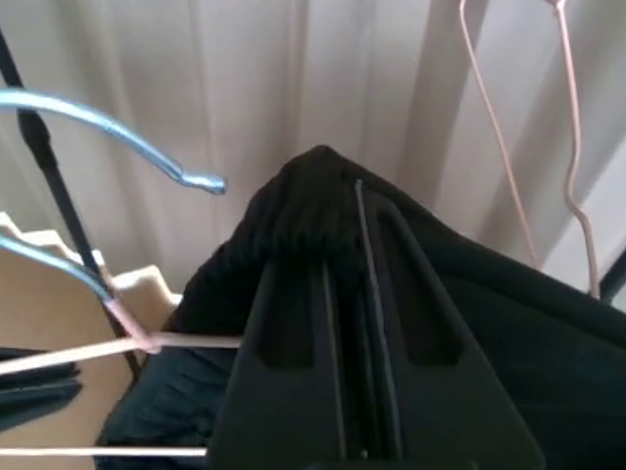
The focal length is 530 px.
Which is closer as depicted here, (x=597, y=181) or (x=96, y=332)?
(x=597, y=181)

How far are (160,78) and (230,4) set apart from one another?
227 millimetres

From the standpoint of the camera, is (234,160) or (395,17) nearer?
(395,17)

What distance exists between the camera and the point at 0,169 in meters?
1.359

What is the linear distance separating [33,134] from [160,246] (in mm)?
627

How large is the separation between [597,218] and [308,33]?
1.727 ft

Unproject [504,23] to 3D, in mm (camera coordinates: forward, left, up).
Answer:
(663, -245, 271)

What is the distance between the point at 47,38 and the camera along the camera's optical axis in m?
0.932

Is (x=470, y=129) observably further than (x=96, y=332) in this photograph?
No

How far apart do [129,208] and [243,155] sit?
43.9 centimetres

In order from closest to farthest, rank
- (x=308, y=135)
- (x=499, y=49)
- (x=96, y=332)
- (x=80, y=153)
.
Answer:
(x=499, y=49), (x=308, y=135), (x=80, y=153), (x=96, y=332)

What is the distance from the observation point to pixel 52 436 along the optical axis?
49.68 inches

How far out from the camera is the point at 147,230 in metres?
1.319

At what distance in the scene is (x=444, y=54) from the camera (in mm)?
726

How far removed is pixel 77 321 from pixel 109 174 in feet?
1.765

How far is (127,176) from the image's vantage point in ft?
3.863

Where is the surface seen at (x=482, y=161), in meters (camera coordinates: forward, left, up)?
(0.842, -0.272, 0.118)

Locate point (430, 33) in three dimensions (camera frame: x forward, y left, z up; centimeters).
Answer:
(71.6, -16.1, 27.8)

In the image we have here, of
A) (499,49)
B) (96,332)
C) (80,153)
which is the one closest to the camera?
(499,49)

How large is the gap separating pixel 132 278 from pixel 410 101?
1.068 m

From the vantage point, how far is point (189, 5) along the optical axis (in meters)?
0.784

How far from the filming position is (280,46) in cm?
78.3

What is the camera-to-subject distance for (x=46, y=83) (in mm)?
1015
